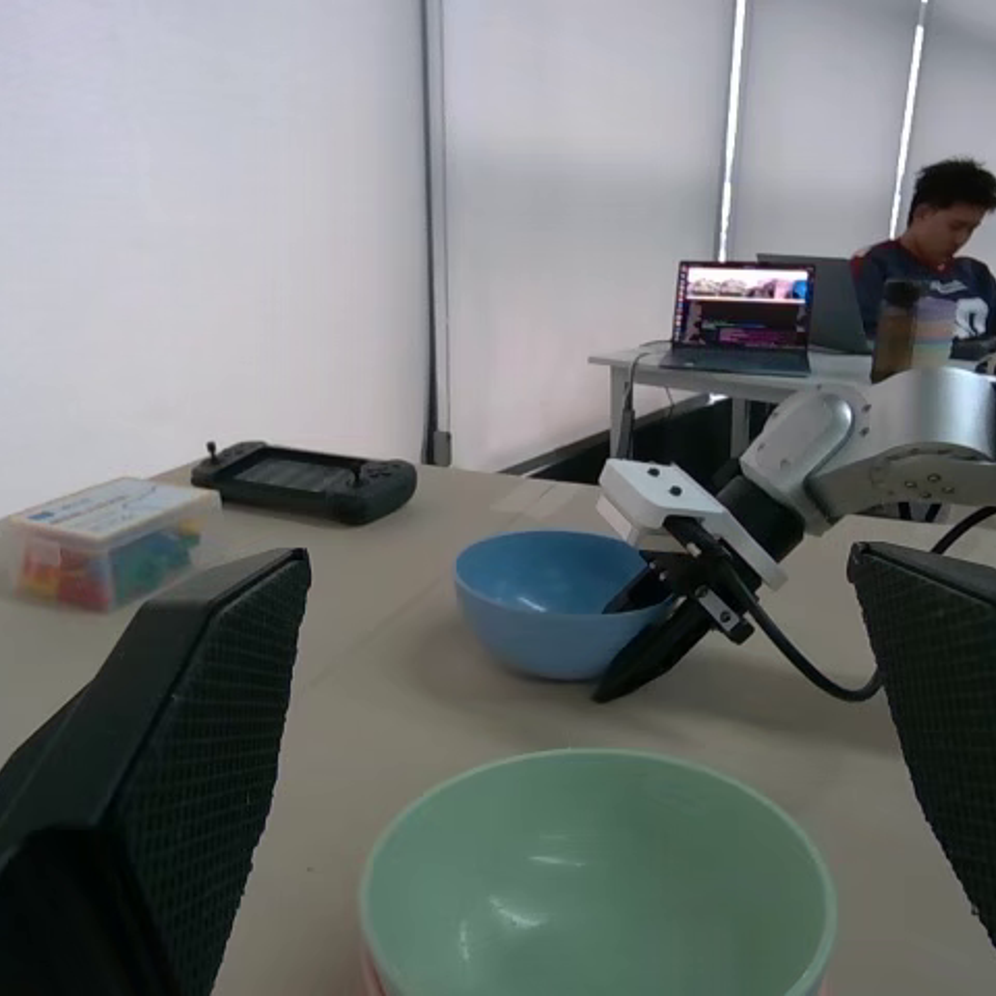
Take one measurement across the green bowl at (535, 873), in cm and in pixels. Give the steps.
Physical size ≈ 14.2 cm
Edges: (366, 873), (826, 873)
Size in the image = 826 - 366 = 460 px
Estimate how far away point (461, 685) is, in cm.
46.2
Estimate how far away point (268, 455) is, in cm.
84.6
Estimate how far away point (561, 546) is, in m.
0.544
